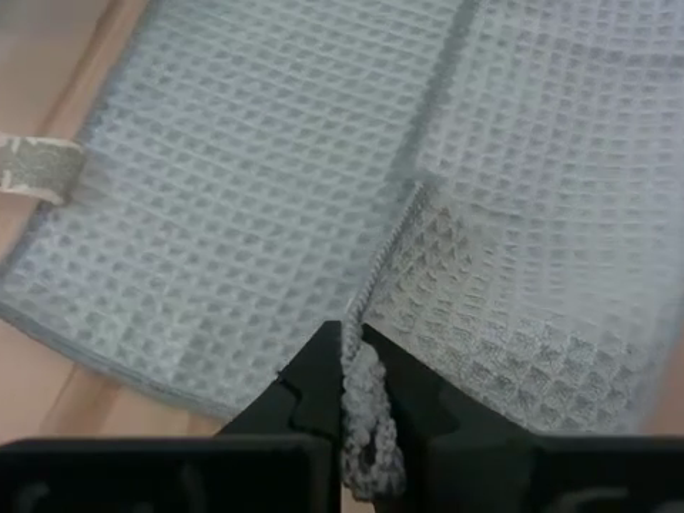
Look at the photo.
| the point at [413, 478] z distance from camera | 63 mm |
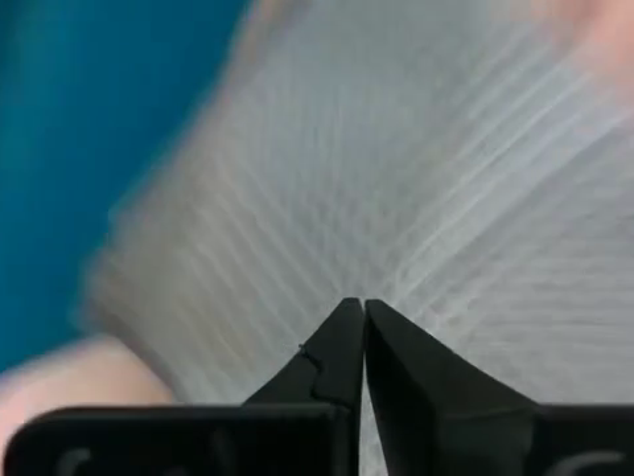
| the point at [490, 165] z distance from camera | 137 mm |
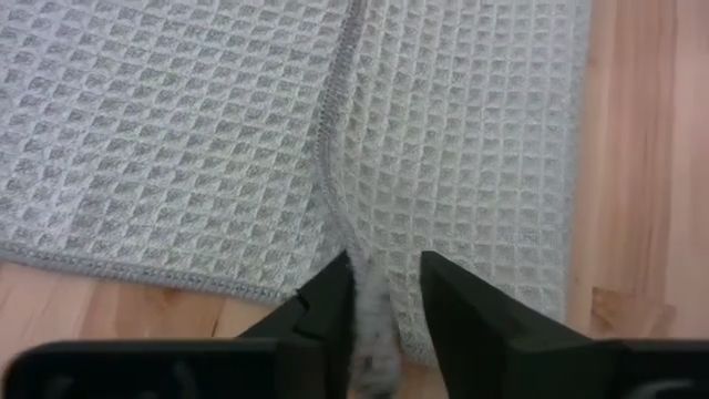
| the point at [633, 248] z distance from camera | 148 mm |
